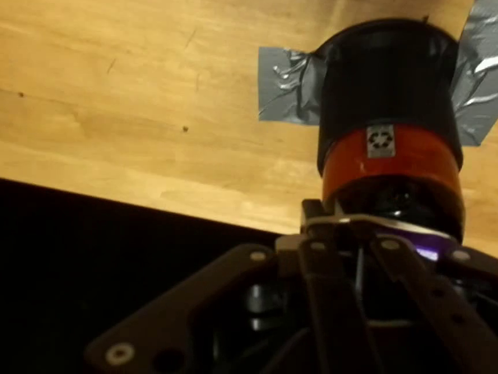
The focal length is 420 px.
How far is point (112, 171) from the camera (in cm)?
43.3
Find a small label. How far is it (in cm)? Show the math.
Pixel: (380, 140)
Endpoints: (366, 142), (395, 141)
Apparent span = sqrt((395 - 366)**2 + (142 - 141)**2) = 29 px
Actual span ~ 1.4 cm
Distance from the camera = focal length * actual span / apparent span = 420 * 1.4 / 29 = 20.3 cm
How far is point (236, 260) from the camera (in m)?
0.12
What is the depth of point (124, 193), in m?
0.47
